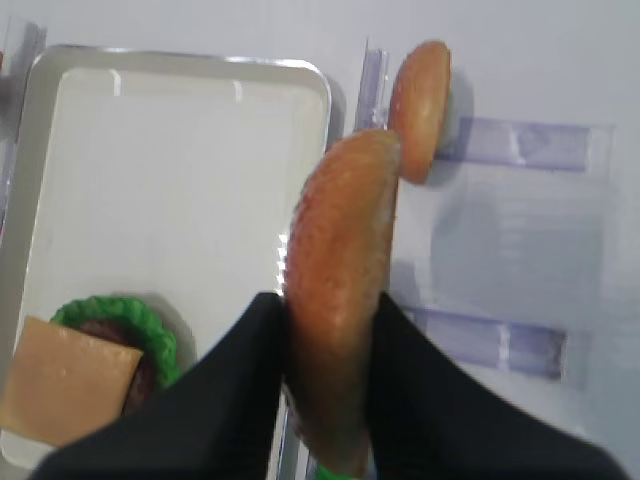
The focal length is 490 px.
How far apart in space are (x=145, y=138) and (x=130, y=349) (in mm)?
169

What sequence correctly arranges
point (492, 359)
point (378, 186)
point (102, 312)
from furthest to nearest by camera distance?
1. point (102, 312)
2. point (492, 359)
3. point (378, 186)

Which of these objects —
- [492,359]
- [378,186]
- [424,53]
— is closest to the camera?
[378,186]

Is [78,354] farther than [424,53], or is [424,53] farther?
[78,354]

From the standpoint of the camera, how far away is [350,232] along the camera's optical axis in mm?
104

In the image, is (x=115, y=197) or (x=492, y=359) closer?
(x=492, y=359)

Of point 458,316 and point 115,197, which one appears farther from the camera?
point 115,197

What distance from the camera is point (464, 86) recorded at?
1.182 feet

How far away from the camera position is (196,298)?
15.39 inches

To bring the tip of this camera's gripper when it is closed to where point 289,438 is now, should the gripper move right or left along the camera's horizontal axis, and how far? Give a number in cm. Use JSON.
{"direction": "left", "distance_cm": 2.4}

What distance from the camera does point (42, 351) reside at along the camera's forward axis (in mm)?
353

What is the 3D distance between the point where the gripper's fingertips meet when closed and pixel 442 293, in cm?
25.1

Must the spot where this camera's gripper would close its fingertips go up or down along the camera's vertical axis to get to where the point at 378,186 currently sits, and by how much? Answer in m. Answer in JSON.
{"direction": "up", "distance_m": 0.034}

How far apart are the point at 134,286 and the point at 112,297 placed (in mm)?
24

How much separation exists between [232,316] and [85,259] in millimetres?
136

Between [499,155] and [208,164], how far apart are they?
223 millimetres

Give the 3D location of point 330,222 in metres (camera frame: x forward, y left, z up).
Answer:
(0.105, -0.002, 0.000)

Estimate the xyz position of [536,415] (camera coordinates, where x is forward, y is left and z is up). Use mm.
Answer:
(342, -148, -133)

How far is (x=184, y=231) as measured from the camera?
395 millimetres

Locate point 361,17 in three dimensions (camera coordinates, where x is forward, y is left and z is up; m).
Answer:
(0.377, -0.029, 0.159)

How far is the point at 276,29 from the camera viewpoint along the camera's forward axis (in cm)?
38.8

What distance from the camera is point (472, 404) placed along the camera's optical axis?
0.071m

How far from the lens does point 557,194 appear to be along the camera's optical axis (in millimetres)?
346

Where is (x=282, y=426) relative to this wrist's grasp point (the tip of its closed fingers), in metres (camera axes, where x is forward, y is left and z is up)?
(0.237, 0.029, -0.123)

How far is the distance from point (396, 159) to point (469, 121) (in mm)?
261

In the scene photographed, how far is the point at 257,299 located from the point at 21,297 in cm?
39.1

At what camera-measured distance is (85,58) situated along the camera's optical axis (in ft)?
1.342
